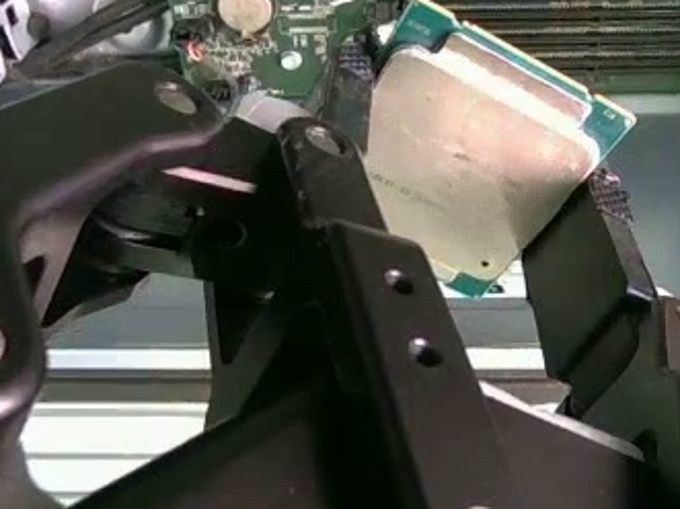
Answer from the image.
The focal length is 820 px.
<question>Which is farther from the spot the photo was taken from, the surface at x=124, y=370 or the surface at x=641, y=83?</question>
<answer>the surface at x=641, y=83</answer>
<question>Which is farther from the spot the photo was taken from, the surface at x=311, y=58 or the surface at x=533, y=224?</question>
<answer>the surface at x=311, y=58</answer>
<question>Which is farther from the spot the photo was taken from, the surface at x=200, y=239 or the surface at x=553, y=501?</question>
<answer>the surface at x=200, y=239</answer>
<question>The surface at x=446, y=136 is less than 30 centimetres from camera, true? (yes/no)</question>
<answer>yes</answer>
